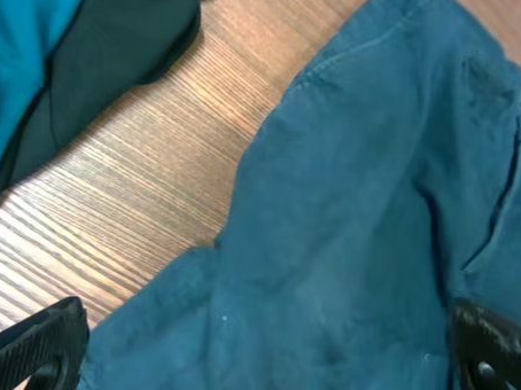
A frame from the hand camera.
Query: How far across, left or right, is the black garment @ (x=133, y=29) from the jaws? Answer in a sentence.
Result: The lateral move that lines the hand up with the black garment @ (x=133, y=29) is 3.2 inches left.
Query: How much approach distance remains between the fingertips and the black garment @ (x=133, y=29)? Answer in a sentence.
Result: The along-axis distance from the fingertips to the black garment @ (x=133, y=29) works out to 6.7 inches.
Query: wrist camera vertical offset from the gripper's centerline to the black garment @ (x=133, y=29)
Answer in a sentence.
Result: The up/down offset of the black garment @ (x=133, y=29) from the tool axis, in the gripper frame, is 2.3 inches up.
